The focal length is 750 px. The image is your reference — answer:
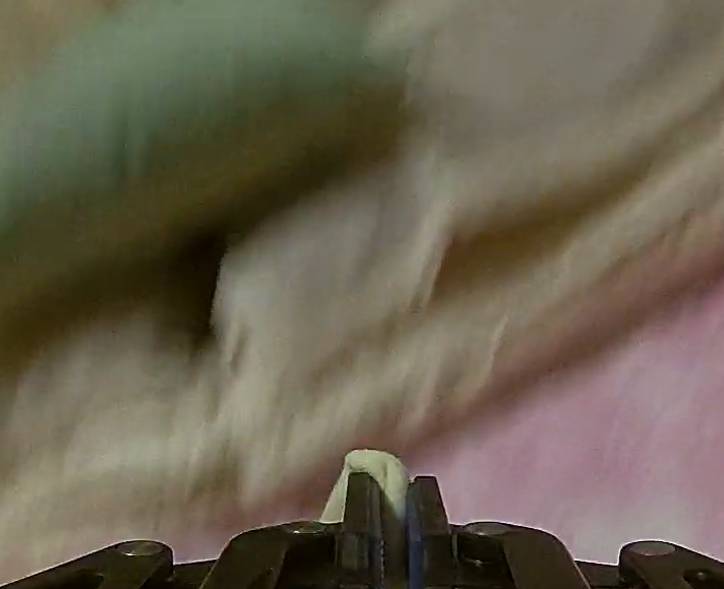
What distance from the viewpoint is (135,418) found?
18.40 inches

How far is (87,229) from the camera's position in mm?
457

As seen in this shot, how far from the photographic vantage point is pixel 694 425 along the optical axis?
0.385 metres

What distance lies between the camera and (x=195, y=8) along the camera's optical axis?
1.549 feet

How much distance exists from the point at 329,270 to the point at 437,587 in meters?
0.359

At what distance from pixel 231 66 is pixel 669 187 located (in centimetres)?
27.0

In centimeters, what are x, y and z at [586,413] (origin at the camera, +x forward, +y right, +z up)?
(42.9, 13.1, -7.0)

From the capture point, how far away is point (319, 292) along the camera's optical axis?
1.455 ft

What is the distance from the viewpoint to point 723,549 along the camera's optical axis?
1.049ft

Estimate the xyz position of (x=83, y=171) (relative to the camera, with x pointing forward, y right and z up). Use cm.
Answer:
(43.4, -16.8, 7.5)

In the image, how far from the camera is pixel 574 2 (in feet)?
1.542

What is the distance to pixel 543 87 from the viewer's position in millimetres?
437

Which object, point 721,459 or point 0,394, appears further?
point 0,394

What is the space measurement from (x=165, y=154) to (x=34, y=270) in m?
0.120

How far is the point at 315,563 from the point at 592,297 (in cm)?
37.6

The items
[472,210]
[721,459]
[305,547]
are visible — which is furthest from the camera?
[472,210]

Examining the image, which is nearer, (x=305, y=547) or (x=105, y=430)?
(x=305, y=547)

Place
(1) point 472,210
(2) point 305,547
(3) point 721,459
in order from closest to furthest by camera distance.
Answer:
(2) point 305,547 < (3) point 721,459 < (1) point 472,210

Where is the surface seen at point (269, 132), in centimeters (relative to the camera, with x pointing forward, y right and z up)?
(44.9, -5.6, 9.7)

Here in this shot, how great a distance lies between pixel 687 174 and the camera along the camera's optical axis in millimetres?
424

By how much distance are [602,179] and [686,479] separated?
0.177m

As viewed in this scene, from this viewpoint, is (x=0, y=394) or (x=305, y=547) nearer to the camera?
(x=305, y=547)

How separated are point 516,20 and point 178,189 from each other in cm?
24.7
